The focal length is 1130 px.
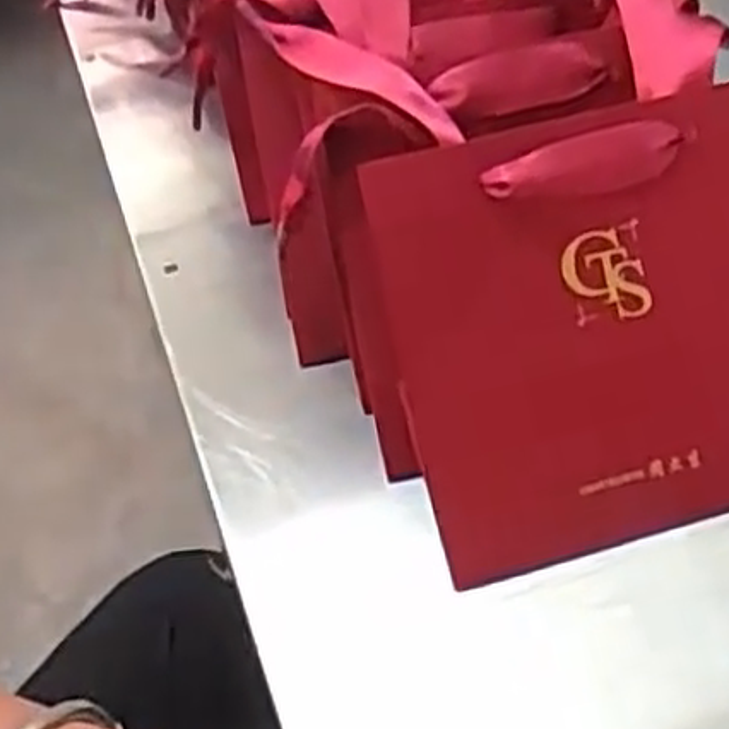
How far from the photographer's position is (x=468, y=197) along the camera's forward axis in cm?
35.2

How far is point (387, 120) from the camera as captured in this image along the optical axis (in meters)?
0.358

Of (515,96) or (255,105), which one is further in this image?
(255,105)

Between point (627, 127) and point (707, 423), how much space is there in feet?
0.335

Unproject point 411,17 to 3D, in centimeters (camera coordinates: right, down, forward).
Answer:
(1.7, -12.6, 39.9)

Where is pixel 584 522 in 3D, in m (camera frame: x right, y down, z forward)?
(0.071, 0.050, 0.375)

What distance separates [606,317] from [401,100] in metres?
0.097

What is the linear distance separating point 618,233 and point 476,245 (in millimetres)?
46

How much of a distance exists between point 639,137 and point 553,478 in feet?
0.370

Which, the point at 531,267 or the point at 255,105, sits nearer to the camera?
the point at 531,267

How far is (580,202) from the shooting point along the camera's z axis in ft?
1.165

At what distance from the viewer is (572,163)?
1.151 ft

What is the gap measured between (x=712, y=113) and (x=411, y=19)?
0.111 m

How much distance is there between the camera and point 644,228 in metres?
0.363

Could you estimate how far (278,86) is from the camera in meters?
0.410

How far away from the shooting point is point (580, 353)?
36.7 cm

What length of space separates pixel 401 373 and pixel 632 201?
9.4 cm

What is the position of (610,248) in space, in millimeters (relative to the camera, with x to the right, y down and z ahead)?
(79, -38, 361)

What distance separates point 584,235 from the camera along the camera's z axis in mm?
359

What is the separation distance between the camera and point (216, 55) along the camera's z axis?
465 mm
